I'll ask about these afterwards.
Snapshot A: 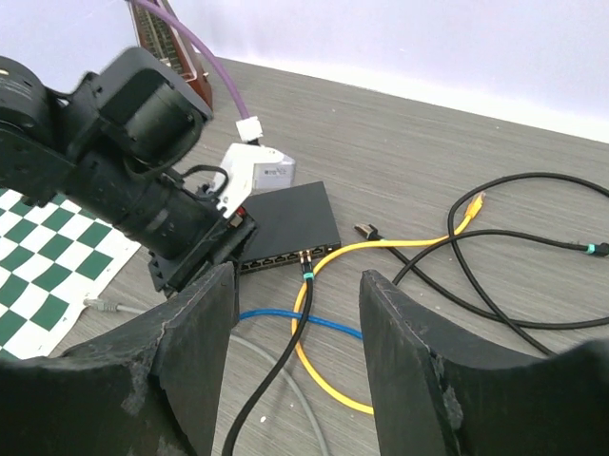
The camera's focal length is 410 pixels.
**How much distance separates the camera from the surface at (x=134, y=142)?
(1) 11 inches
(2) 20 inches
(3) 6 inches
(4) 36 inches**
(1) 11 inches

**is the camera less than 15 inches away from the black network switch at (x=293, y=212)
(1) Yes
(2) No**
(2) No

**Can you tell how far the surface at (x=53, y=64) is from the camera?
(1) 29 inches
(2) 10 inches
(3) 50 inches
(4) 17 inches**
(1) 29 inches

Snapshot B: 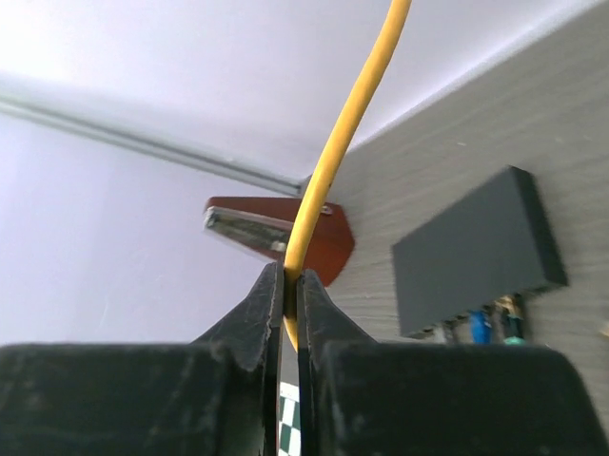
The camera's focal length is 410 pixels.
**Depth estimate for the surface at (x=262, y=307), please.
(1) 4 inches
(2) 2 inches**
(1) 4 inches

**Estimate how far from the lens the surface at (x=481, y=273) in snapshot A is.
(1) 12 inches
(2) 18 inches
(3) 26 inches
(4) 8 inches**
(2) 18 inches

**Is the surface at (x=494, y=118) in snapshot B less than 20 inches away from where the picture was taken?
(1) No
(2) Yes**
(2) Yes

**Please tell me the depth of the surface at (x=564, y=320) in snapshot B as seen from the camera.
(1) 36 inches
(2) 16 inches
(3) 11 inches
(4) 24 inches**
(3) 11 inches

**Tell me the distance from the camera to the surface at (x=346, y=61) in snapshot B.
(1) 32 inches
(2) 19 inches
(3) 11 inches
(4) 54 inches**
(2) 19 inches

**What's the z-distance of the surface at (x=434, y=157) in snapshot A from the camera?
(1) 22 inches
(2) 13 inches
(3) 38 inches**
(1) 22 inches

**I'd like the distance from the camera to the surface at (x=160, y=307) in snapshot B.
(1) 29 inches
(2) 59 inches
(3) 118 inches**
(1) 29 inches

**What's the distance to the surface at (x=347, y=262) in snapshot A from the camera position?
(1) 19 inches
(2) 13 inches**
(1) 19 inches

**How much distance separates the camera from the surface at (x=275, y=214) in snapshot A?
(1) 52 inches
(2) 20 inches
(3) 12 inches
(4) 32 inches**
(2) 20 inches

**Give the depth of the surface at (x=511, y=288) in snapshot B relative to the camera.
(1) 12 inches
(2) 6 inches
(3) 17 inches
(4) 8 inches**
(1) 12 inches

